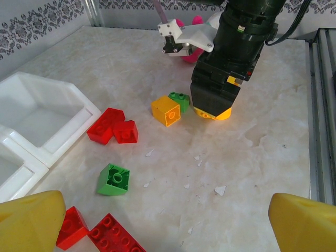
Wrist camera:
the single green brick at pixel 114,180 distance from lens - 27 centimeters.
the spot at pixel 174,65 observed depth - 48 centimeters.
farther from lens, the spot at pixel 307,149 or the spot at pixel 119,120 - The spot at pixel 119,120.
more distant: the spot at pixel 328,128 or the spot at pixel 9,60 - The spot at pixel 9,60.
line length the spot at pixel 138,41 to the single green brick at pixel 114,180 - 46 centimeters.
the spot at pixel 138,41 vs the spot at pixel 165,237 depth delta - 37 centimeters.
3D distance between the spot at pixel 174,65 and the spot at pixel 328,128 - 32 centimeters.
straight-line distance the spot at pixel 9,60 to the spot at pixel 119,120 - 44 centimeters.
